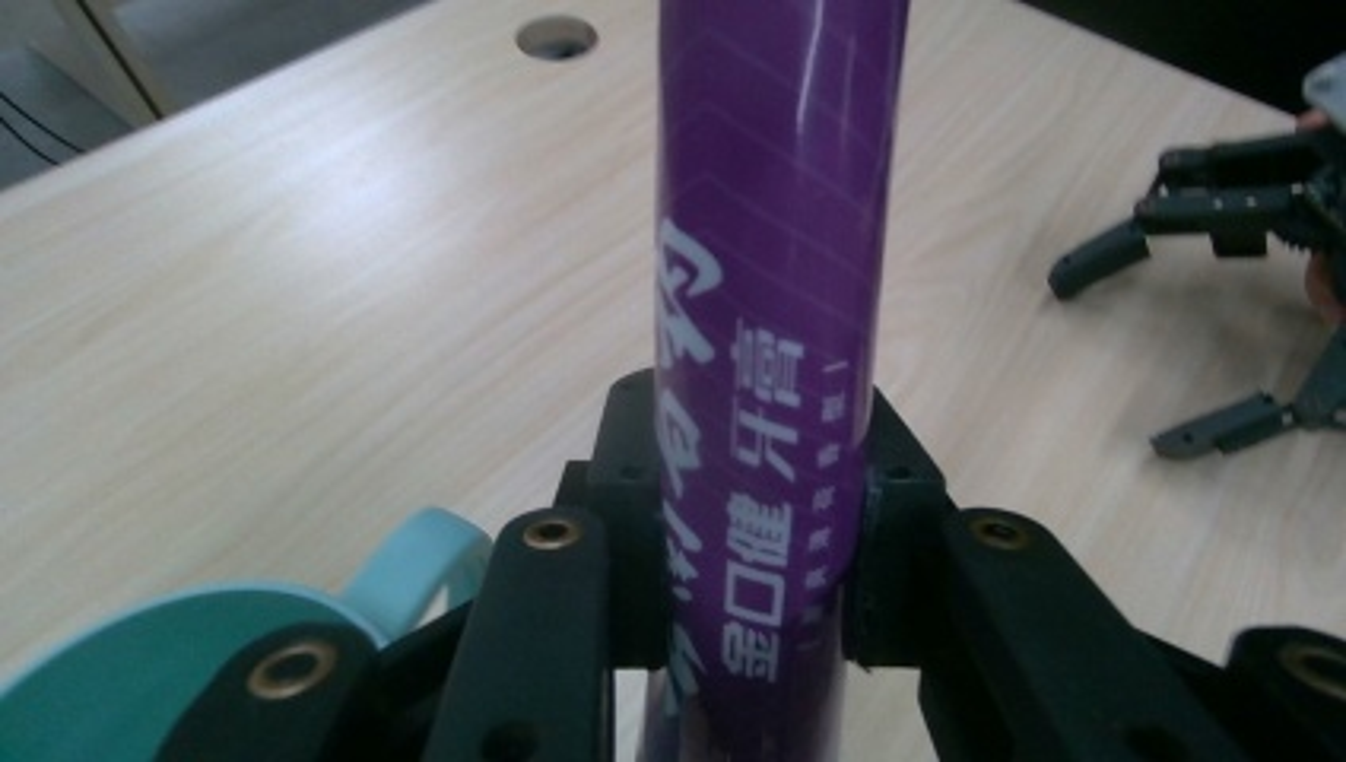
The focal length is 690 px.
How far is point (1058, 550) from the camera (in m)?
0.069
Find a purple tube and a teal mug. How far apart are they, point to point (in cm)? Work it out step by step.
Purple tube: pixel (782, 71), depth: about 5.8 cm
Teal mug: pixel (96, 703), depth: about 13.1 cm
Offset in the image plane: about 14.9 cm
Depth offset = 13.1 - 5.8 = 7.3 cm
Straight-line distance = sqrt(offset in the image plane^2 + depth offset^2) = sqrt(14.9^2 + 7.3^2) = 16.6 cm
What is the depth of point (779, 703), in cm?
7.8
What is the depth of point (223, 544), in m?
0.235
